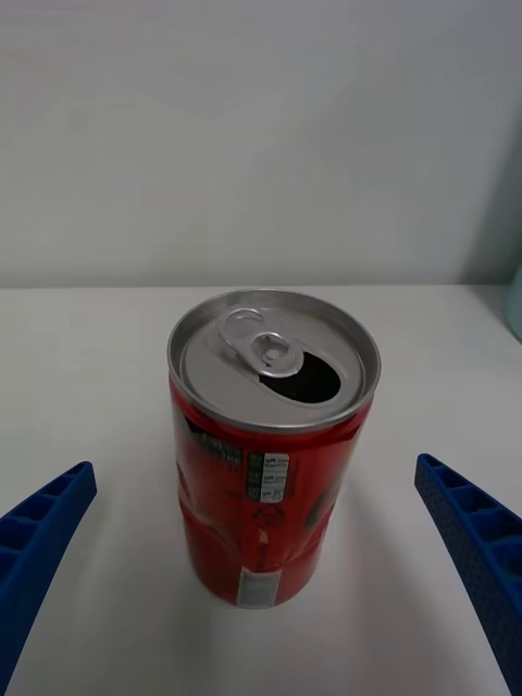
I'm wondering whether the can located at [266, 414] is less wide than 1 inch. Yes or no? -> No
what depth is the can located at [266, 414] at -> 0.092 meters
